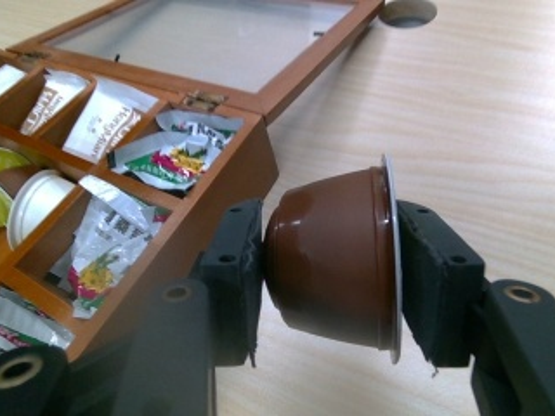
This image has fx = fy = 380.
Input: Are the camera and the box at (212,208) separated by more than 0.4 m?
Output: Nope
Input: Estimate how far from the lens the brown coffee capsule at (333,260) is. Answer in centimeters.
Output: 8.6 cm from the camera.
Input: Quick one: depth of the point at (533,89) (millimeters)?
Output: Estimated at 244 mm.
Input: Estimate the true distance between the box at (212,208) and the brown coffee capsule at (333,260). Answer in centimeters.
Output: I get 11.6 cm.
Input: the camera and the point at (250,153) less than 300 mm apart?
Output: Yep
